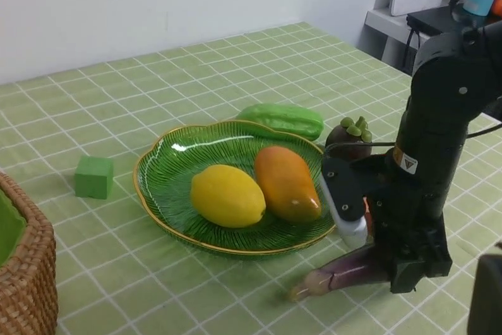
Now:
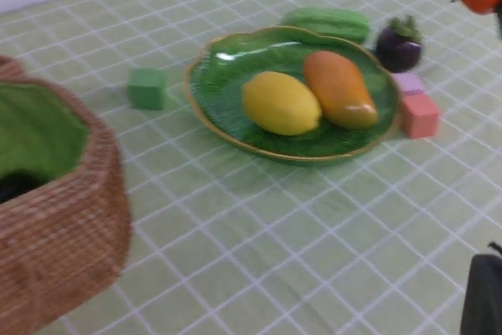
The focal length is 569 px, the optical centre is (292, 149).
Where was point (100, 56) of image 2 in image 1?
[52, 141]
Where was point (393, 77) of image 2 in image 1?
hidden
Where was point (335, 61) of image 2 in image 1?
[286, 157]
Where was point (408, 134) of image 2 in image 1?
hidden
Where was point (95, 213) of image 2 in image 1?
[19, 311]
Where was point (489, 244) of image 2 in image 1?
out of view
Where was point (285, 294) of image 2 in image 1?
out of view
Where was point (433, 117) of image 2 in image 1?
hidden
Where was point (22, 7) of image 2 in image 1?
out of view
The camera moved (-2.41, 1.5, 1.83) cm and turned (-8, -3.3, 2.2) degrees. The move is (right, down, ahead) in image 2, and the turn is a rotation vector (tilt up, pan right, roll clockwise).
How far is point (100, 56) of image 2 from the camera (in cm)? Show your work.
Same point in image 1: (52, 141)
Lens distortion: small
Without the rotation = (52, 141) rotated by (8, 3.3, -2.2) degrees = (86, 70)
Parallax in x = 86 - 100 = -14 px
Pixels from centre = 86 - 292 = -206 px
Depth = (focal length * move right - pixels from centre * move ahead) / parallax = (569 * (-2.41) - (-206) * 1.83) / (-14) = (-1371.29 - (-376.98)) / (-14) = -994.31 / (-14) = 71.0 cm
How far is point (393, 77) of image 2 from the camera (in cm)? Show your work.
Same point in image 1: hidden, so can't triangulate
Depth ≈ 65.4 cm
